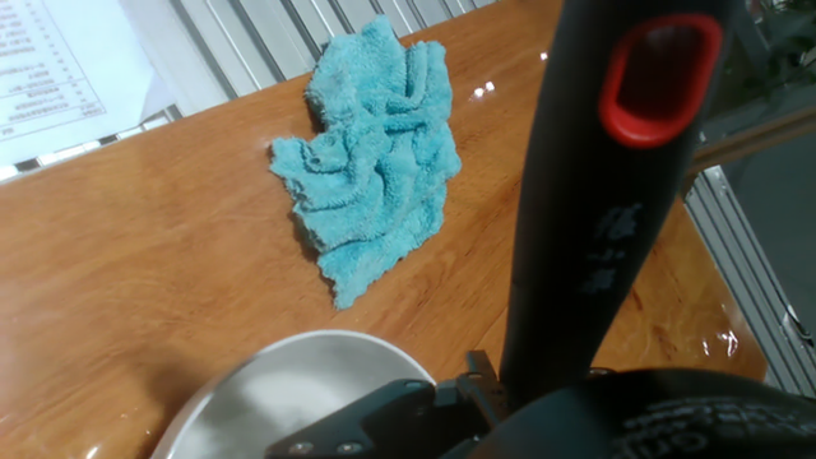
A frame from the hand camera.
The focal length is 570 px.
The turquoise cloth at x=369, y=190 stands 39 millimeters high.
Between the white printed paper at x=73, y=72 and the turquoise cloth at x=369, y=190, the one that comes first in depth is the white printed paper.
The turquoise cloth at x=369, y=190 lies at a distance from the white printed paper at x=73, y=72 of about 199 millimeters.
